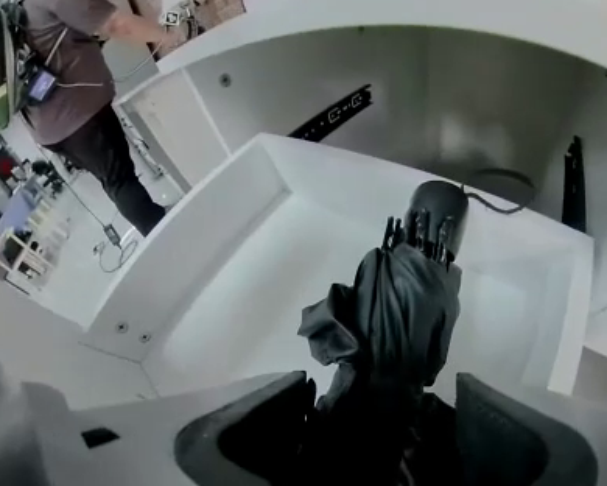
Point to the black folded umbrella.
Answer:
(400,316)

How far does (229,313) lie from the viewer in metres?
0.247

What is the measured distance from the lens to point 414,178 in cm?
14.9

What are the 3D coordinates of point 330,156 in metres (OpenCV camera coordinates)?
(0.020, -0.073, 0.195)

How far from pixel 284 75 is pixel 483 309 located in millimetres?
328

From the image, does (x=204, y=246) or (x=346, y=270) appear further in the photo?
(x=204, y=246)

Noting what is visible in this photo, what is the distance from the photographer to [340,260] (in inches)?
8.87

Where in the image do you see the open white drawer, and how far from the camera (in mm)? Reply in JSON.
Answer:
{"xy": [215, 246], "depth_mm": 277}

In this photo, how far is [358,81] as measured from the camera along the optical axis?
1.069 feet

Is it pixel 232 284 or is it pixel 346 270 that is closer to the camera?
pixel 346 270

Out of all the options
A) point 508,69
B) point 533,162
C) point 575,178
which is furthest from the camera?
point 533,162

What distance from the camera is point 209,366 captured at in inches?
8.98

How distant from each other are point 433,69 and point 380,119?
0.592 feet

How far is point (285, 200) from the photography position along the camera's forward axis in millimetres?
297

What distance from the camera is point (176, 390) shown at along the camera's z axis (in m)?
0.230

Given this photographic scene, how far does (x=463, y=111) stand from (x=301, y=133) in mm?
367

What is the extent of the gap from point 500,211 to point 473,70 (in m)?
0.418

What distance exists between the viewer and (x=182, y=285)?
0.268 meters

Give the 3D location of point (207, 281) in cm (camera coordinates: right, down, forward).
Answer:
(-11.2, 4.2, 27.8)
